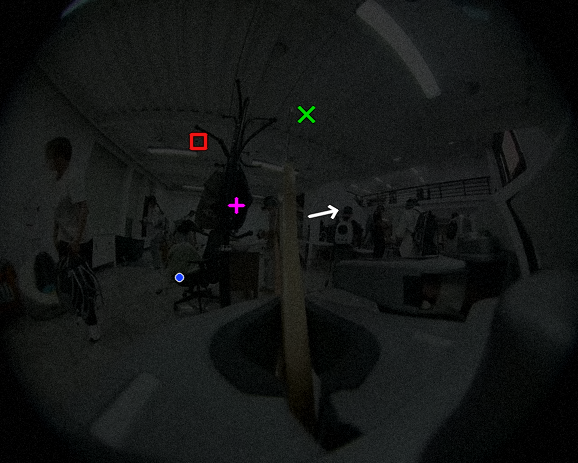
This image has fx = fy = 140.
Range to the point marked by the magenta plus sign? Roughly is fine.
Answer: About 0.6 m from the camera.
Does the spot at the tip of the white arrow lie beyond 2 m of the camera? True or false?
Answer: true
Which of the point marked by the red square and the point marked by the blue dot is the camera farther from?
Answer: That would be the point marked by the red square.
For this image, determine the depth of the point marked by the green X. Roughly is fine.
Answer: The point marked by the green X sits about 1.8 m away.
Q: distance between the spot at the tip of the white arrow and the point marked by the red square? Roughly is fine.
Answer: roughly 4.4 m
